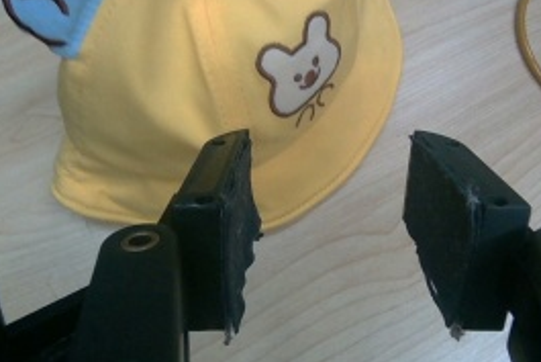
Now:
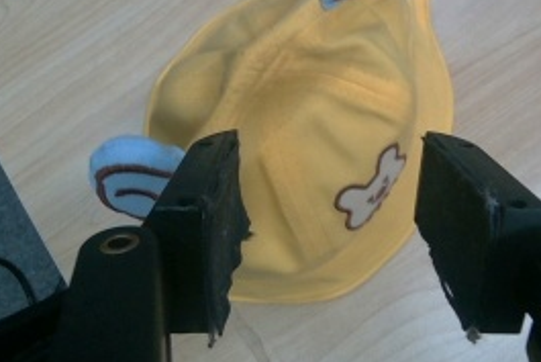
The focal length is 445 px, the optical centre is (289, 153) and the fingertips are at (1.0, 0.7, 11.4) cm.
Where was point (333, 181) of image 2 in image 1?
[257, 35]
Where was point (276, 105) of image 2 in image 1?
out of view
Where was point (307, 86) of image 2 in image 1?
out of view
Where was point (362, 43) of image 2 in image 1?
out of view
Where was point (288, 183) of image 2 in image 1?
[210, 33]
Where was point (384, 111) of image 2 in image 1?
out of view
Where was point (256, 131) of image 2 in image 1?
out of view
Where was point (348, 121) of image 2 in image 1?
out of view
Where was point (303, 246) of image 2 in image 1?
[219, 109]
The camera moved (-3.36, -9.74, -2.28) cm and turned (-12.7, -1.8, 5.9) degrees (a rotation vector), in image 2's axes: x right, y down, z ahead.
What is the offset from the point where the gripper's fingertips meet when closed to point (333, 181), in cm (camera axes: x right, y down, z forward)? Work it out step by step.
Match in image 1: (257, 35)
Lens distortion: small
Corrected for the turn = (257, 35) rotated by (12.7, 1.8, -5.9) degrees = (250, -75)
Disparity in y = -75 - 181 = -256 px
Pixels from centre = -75 - 153 = -228 px
Depth = (focal length · move down - pixels from centre · move ahead) / disparity = (445 · (-9.74) - (-228) · (-2.28)) / (-256) = (-4334.3 - 519.84) / (-256) = -4854.14 / (-256) = 19.0 cm
Right of the camera = (x - centre x) · depth / focal length = (333 - 289) · 19.0 / 445 = 1.9 cm
Down from the camera = (y - centre y) · depth / focal length = (181 - 153) · 19.0 / 445 = 1.2 cm
Offset = (right, down, depth) - fingertips = (1.9, 1.2, 19.0) - (1.0, 0.7, 11.4) = (0.9, 0.5, 7.6) cm
Between the fingers? no
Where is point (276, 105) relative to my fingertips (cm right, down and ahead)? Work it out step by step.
Match in image 1: out of view, so can't triangulate
Depth by eye ≈ 18.1 cm
Right of the camera = (x - centre x) · depth / focal length = (276 - 289) · 18.1 / 445 = -0.5 cm
Down from the camera = (y - centre y) · depth / focal length = (105 - 153) · 18.1 / 445 = -2.0 cm
Offset = (right, down, depth) - fingertips = (-0.5, -2.0, 18.1) - (1.0, 0.7, 11.4) = (-1.5, -2.7, 6.7) cm
Between the fingers? no
